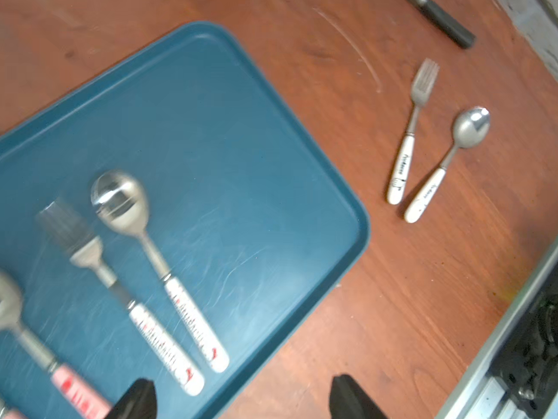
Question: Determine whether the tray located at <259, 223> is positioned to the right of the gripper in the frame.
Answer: Yes.

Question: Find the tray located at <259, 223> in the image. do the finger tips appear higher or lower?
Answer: The finger tips are lower in the image.

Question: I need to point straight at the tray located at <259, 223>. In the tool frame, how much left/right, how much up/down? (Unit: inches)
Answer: The sideways and vertical offset from the gripper's axis to the tray located at <259, 223> is 0.5 inches right and 1.6 inches down.

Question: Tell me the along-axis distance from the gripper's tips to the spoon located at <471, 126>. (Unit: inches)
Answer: The approach-axis offset between the TCP and the spoon located at <471, 126> is 11.5 inches.

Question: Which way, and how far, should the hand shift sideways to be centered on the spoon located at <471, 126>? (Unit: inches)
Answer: The horizontal offset in the image from the tool tip to the spoon located at <471, 126> is 10.6 inches right.

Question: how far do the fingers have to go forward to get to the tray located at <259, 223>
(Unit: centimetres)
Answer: Only counting the approach direction, the tray located at <259, 223> is forward of the fingertip plane by 18.3 centimetres.

